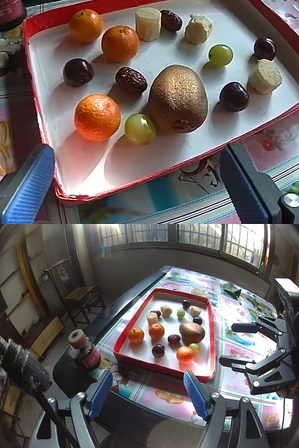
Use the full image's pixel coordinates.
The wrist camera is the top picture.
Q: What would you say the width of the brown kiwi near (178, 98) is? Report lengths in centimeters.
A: Close to 4.7cm.
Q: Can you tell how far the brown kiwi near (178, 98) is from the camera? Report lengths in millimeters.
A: 190mm from the camera.
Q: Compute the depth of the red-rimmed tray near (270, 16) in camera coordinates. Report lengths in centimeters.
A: Close to 30.3cm.
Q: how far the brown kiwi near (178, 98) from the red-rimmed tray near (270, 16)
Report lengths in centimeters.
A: Roughly 20.8cm.
